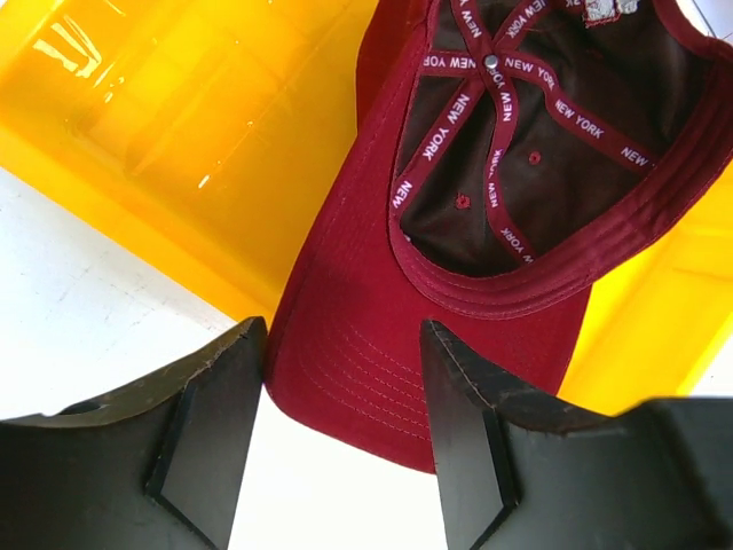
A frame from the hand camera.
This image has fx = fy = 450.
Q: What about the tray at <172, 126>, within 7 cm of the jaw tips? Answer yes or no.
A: no
